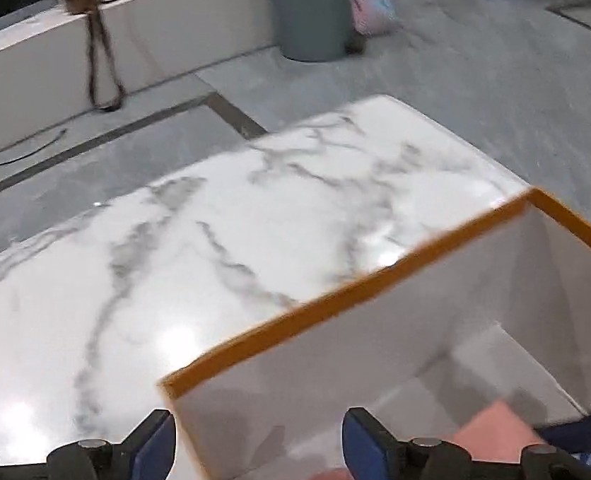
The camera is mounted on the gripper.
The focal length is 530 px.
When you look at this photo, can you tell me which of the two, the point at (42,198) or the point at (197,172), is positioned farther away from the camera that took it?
The point at (42,198).
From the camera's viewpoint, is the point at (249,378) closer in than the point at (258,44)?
Yes.
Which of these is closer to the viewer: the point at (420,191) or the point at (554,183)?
The point at (420,191).
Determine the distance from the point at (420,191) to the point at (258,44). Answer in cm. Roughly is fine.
About 143 centimetres.
